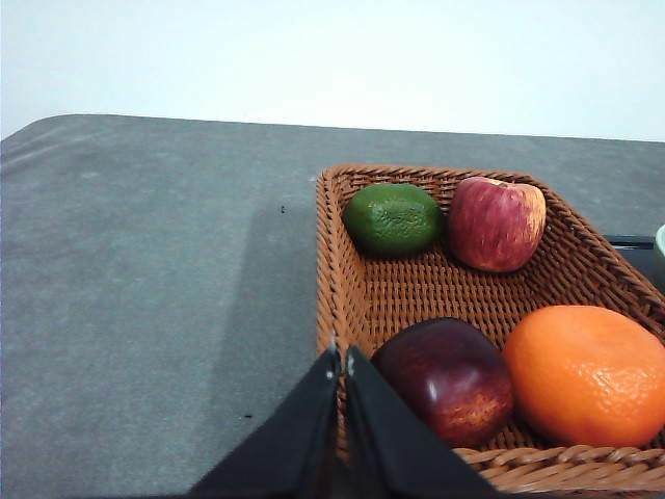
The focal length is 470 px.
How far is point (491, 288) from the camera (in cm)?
36.0
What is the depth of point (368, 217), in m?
0.356
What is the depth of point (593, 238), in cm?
32.8
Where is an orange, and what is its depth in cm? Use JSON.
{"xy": [587, 368], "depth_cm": 21.3}
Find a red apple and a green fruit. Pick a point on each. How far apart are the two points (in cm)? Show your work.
Red apple: pixel (495, 215), depth ≈ 33.9 cm
Green fruit: pixel (391, 218), depth ≈ 35.6 cm
Difference across the image ≈ 7.3 cm
Depth difference = 35.6 − 33.9 = 1.7 cm
Distance = √(difference across the image² + depth difference²) = √(7.3² + 1.7²) = 7.5 cm
